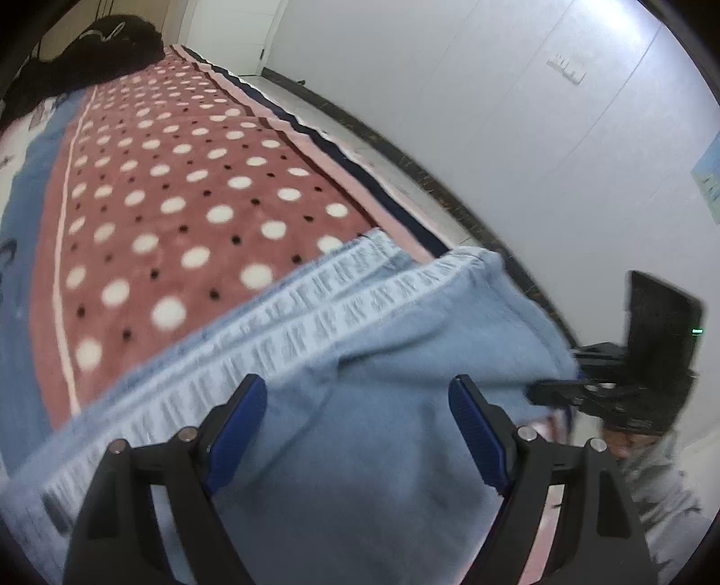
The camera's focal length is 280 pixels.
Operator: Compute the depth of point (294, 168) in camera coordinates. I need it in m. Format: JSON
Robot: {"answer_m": 0.235}
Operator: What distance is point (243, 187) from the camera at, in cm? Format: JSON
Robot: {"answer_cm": 19.8}
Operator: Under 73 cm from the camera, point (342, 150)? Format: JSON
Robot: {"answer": true}
